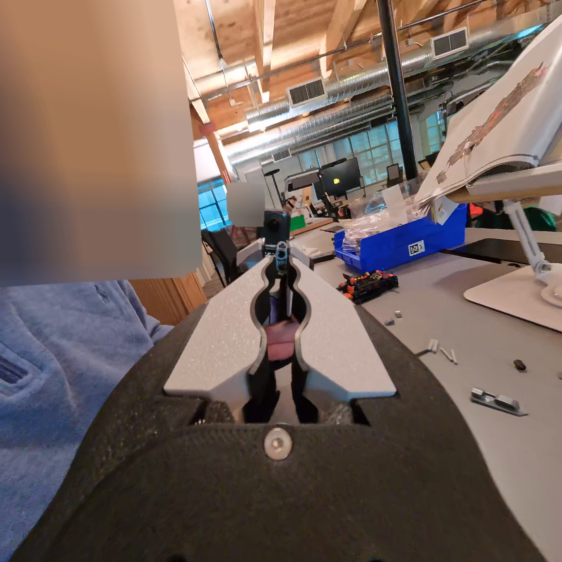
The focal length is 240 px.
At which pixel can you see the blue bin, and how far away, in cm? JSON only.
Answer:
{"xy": [395, 240], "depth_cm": 58.3}

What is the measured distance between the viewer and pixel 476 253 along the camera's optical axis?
0.53 m

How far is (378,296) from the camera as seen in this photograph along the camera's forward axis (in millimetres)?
496

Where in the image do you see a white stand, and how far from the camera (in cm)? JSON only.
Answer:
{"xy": [523, 237], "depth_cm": 34.6}

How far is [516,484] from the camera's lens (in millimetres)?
167

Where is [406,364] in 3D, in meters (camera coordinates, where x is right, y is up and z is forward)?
(0.038, -0.025, 0.071)

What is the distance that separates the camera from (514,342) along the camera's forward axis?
27.8 centimetres

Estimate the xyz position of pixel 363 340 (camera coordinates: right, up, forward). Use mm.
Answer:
(28, -20, 79)

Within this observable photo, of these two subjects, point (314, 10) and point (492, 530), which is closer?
point (492, 530)

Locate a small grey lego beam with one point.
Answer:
(281, 258)

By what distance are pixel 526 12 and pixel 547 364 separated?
24.221ft

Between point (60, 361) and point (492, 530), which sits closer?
point (492, 530)

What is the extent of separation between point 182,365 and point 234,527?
0.04 meters

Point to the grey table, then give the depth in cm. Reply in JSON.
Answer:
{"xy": [508, 458], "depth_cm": 18.2}

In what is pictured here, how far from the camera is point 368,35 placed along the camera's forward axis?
158.53 inches

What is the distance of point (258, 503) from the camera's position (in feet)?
0.14

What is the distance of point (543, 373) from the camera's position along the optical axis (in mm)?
233

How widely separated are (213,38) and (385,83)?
10.349ft

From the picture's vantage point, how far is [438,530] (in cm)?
3.9

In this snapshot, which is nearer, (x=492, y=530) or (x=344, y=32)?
(x=492, y=530)

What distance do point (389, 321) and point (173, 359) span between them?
1.261 ft

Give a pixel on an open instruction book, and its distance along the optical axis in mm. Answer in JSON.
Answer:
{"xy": [492, 121], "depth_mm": 342}
